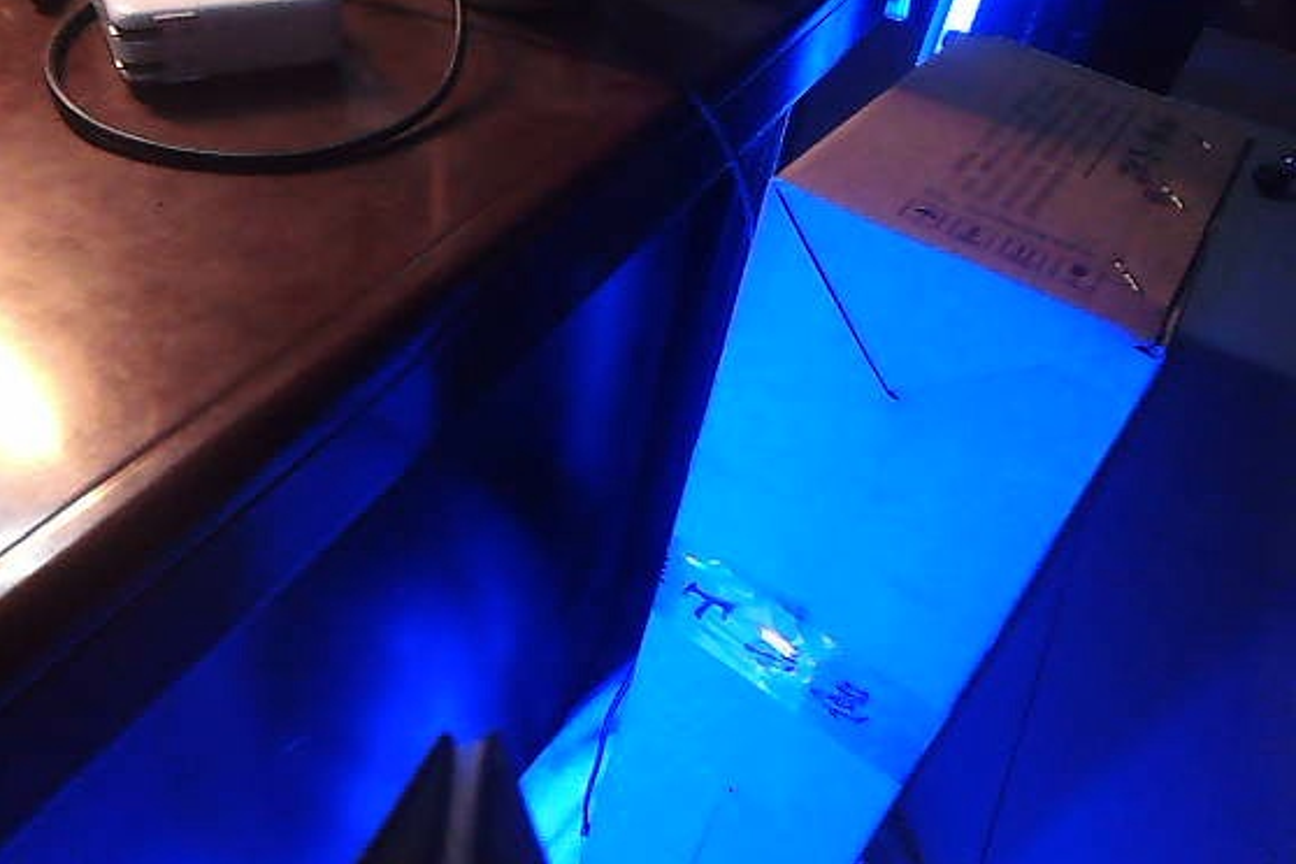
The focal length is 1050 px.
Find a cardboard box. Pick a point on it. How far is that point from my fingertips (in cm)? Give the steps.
Where the fingertips would meet: pixel (467, 754), depth ≈ 9.6 cm
Cardboard box: pixel (974, 258), depth ≈ 29.0 cm
Forward = object depth - fingertip depth = 29.0 - 9.6 = 19.4 cm
Right of the fingertips ≈ 12.1 cm
Down from the fingertips ≈ -6.0 cm
Straight-line distance = sqrt(forward^2 + right^2 + down^2) = sqrt(19.4^2 + 12.1^2 + (-6.0)^2) = 23.6 cm
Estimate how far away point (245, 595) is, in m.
0.27
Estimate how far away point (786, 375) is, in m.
0.34
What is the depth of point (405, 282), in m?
0.30
